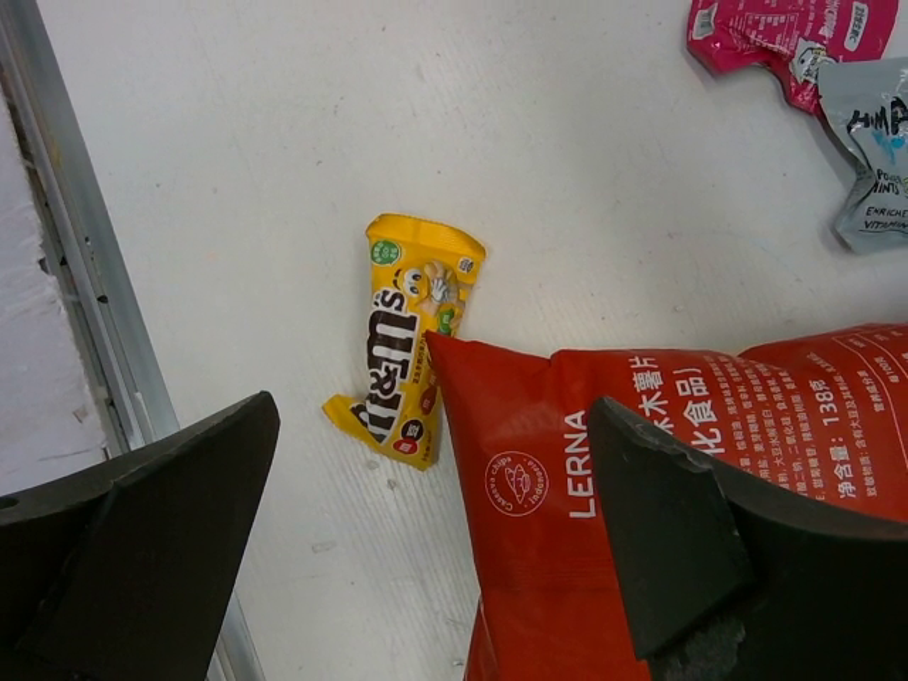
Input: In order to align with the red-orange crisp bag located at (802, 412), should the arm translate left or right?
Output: Right.
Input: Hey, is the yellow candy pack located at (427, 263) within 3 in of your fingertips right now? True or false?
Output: False.
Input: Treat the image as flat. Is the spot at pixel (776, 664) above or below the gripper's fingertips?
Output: Below.
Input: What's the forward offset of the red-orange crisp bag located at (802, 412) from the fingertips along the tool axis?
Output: 1.1 in.
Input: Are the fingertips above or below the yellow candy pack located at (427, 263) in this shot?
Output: Below.
